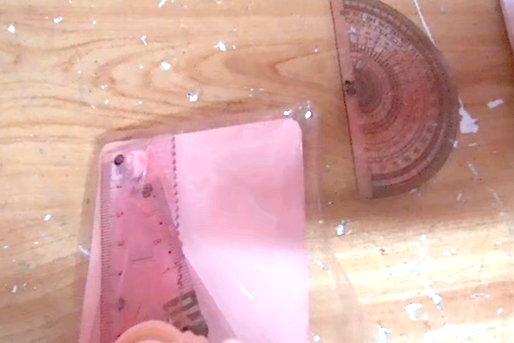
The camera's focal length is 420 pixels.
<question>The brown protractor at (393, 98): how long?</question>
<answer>3.6 inches</answer>
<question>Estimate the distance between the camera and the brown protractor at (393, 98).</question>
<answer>7.7 inches</answer>
